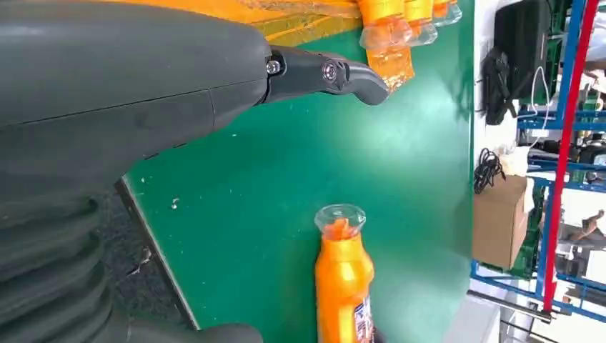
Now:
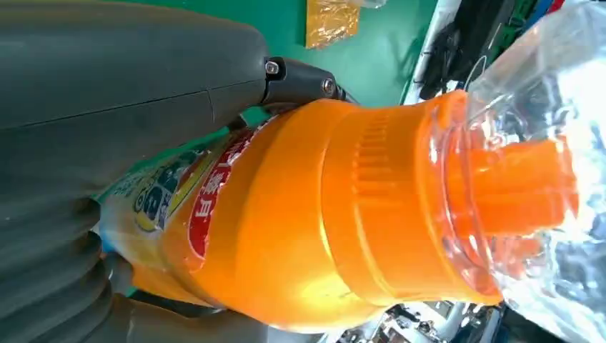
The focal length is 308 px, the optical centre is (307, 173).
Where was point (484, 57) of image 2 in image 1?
[540, 68]
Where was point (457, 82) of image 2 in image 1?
[518, 100]
